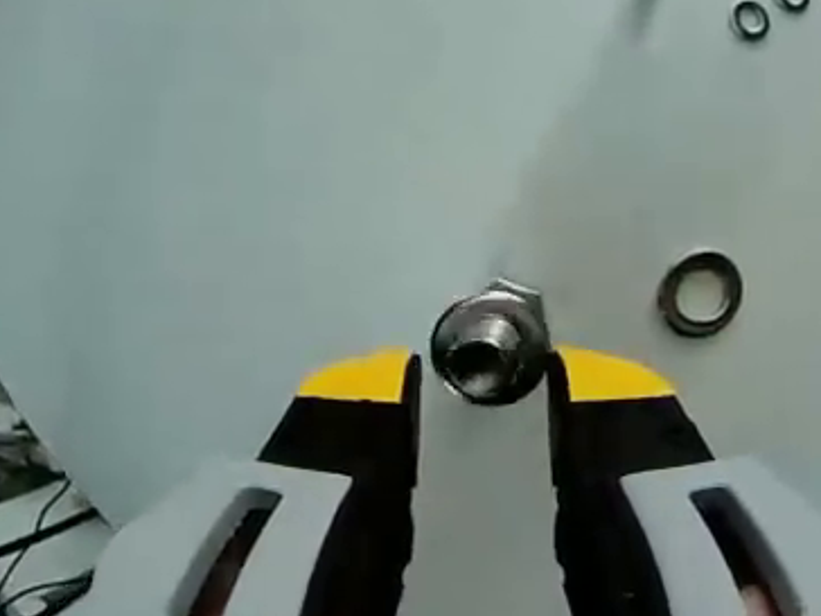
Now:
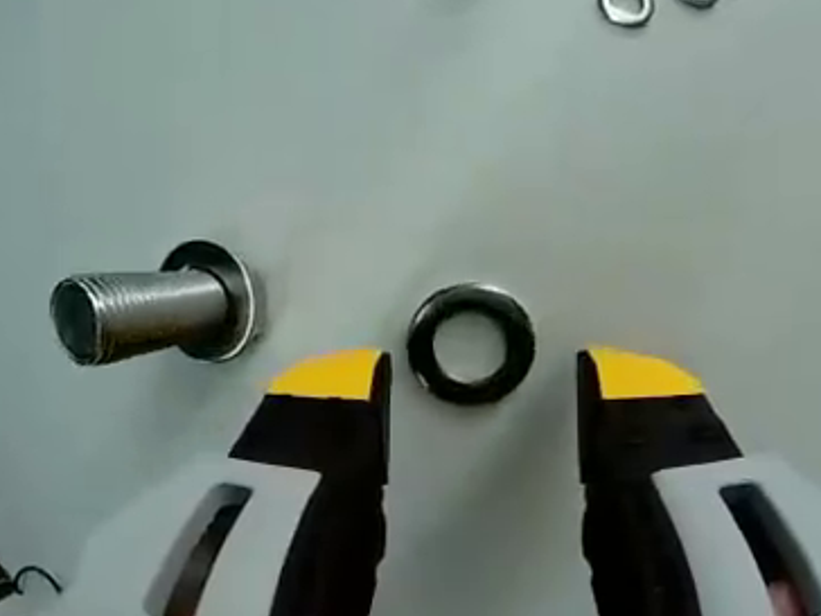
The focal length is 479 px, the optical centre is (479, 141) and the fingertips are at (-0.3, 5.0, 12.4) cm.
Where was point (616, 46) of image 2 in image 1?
[750, 56]
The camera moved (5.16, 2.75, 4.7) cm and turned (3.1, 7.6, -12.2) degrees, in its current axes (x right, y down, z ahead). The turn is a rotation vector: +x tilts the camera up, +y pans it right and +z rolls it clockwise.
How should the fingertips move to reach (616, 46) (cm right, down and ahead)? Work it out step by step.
Same point in image 1: (750, 56)
Lens distortion: large, but it has little effect on this depth
Corrected for the turn = (750, 56) rotated by (-3.1, -7.6, 12.2) degrees = (679, 135)
Shift in y = 135 - 46 = 89 px
Pixels from centre = 135 - 141 = -6 px
Depth = (focal length × move down - pixels from centre × move ahead) / shift = (479 × 2.75 - (-6) × 4.7) / 89 = (1317.25 - (-28.2)) / 89 = 1345.45 / 89 = 15.1 cm
Right of the camera ≈ 4.6 cm
Down from the camera ≈ -3.2 cm
From the fingertips = (right, down, depth) - fingertips = (4.6, -3.2, 15.1) - (-0.3, 5.0, 12.4) = (4.9, -8.2, 2.7) cm
Is that point where the fingertips would close? no
